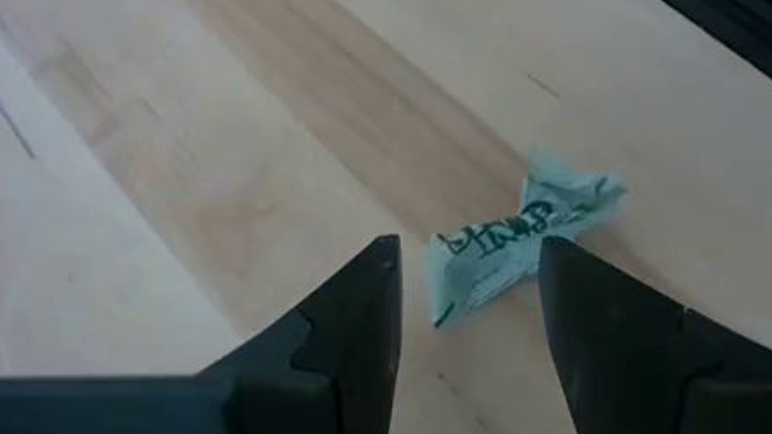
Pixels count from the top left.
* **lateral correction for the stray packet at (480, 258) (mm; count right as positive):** 2
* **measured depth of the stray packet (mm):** 120
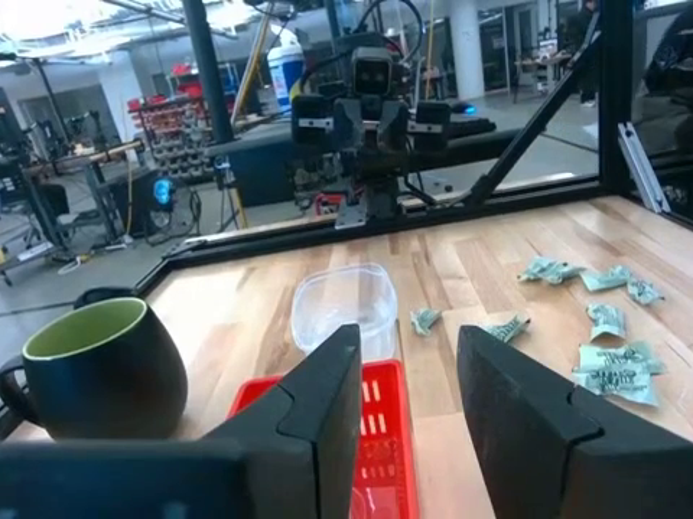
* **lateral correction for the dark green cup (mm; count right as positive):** -185
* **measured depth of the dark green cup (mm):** 305
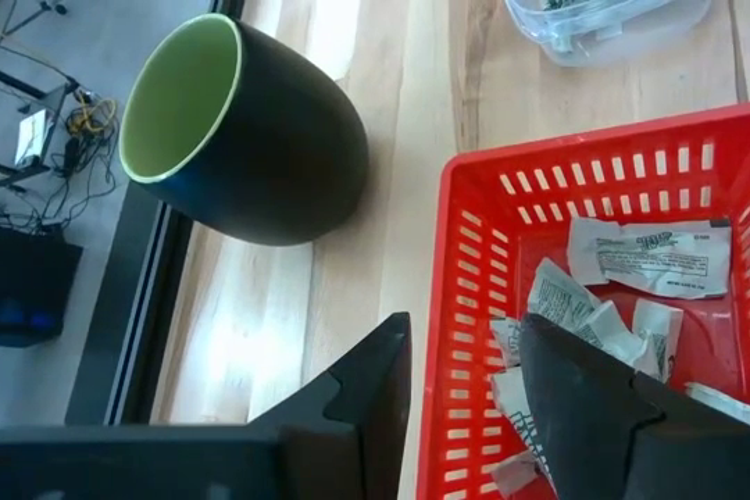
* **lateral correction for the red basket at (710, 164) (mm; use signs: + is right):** 88
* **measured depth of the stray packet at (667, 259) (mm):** 175
